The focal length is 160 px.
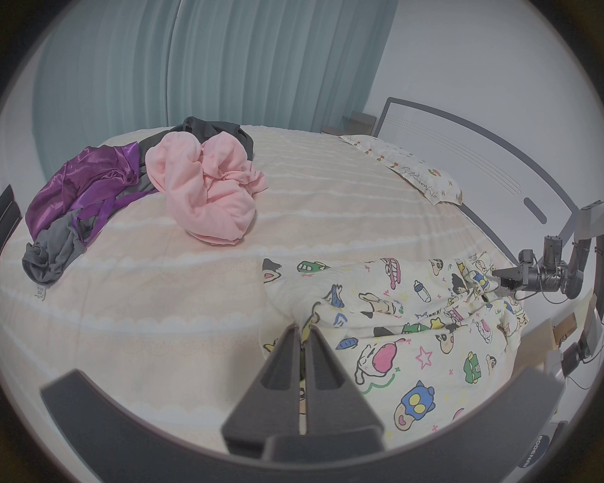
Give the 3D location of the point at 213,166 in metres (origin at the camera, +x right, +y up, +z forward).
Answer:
(-0.108, 0.092, 0.175)

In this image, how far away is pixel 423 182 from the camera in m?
0.54

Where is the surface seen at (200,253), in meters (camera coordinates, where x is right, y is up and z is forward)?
(-0.119, -0.014, 0.174)

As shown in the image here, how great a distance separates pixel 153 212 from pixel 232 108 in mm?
1228

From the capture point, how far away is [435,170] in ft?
1.83

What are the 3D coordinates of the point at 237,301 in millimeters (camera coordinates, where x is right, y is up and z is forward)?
(-61, -57, 146)

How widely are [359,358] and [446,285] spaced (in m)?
0.20

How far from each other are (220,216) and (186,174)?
0.194 ft

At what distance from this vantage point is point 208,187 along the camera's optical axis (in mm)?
177

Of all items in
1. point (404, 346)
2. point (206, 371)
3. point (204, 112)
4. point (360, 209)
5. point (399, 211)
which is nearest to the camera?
point (206, 371)

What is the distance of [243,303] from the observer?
0.479 ft

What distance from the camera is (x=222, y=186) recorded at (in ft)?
0.60

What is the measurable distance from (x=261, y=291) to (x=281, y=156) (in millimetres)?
442

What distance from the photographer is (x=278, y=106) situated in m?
1.05

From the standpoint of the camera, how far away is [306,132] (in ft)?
3.10

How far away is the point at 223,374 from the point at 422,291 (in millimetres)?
242

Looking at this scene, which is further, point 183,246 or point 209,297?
point 183,246

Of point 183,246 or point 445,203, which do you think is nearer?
point 183,246

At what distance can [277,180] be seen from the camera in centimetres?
34.1

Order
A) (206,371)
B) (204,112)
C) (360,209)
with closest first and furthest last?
(206,371)
(360,209)
(204,112)

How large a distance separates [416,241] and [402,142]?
1.05 meters

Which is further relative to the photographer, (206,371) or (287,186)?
(287,186)

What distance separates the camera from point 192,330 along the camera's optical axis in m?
0.12
